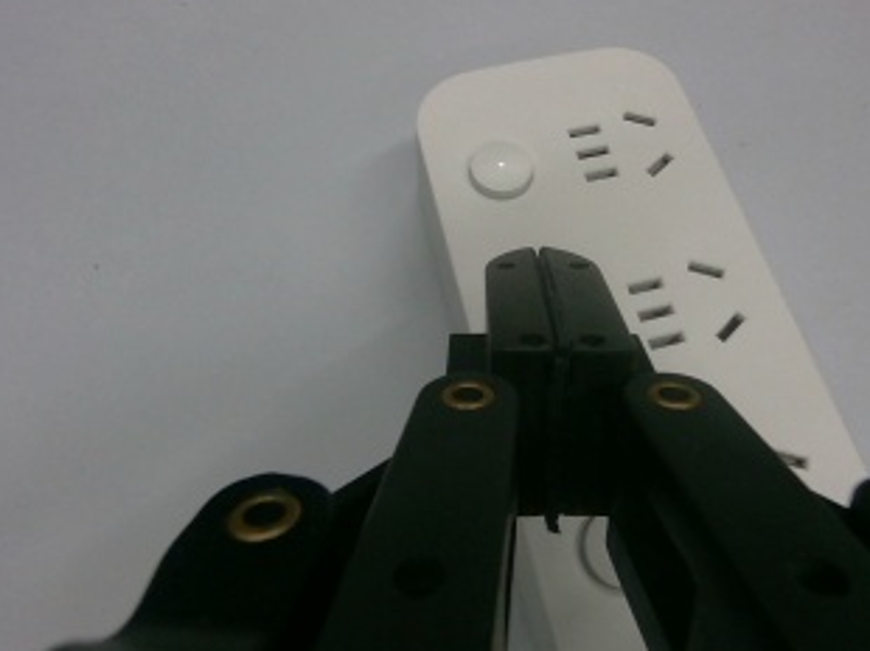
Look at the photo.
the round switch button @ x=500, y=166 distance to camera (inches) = 6
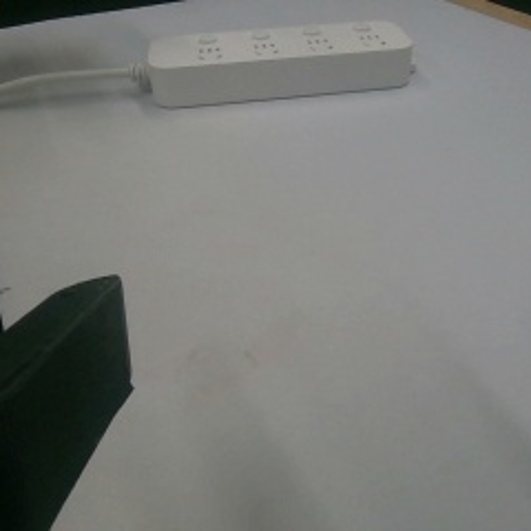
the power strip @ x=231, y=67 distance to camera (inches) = 14
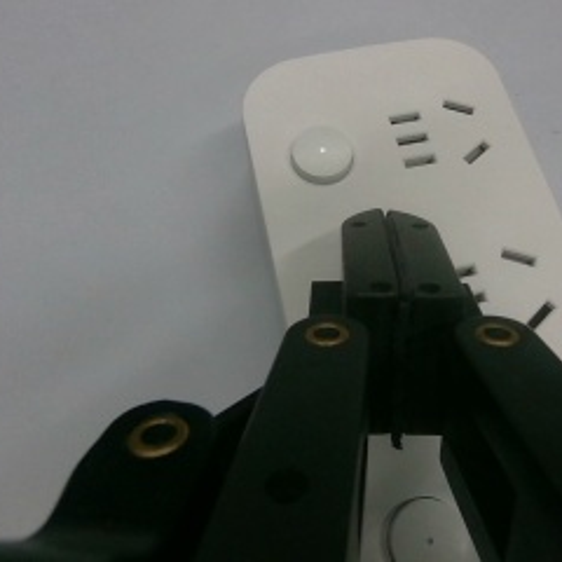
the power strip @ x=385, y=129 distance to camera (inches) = 5
